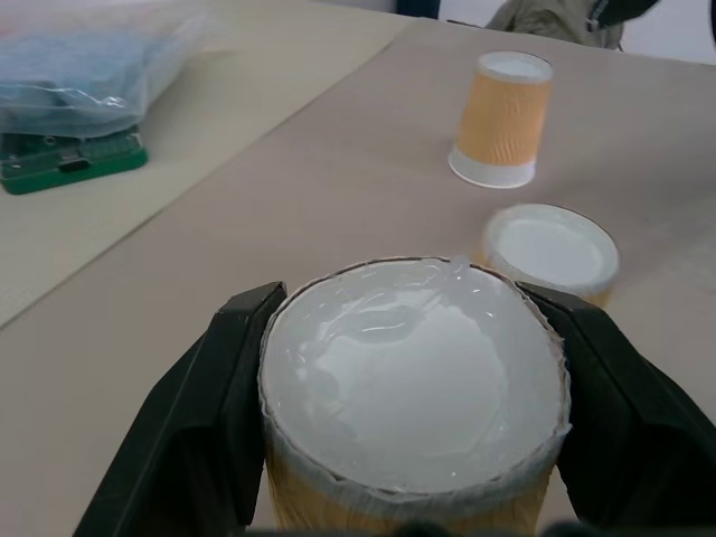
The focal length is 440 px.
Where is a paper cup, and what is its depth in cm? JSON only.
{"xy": [493, 156], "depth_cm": 33.5}
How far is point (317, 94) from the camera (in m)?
0.467
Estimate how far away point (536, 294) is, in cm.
8.6
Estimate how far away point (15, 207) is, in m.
0.321
